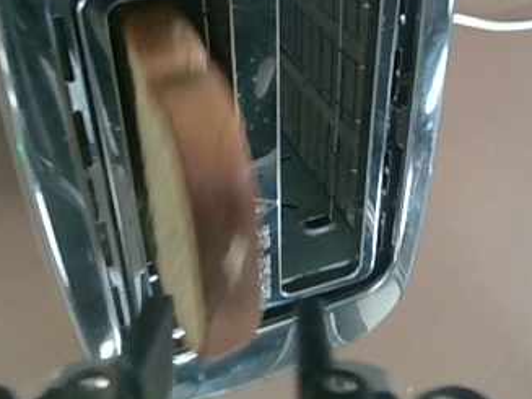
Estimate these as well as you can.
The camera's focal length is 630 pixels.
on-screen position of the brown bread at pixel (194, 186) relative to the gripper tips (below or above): above
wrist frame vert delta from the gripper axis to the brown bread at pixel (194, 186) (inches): up: 1.4
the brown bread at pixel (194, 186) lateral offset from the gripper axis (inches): left: 0.5
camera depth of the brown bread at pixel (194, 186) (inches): 6.8
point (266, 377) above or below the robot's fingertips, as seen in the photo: below
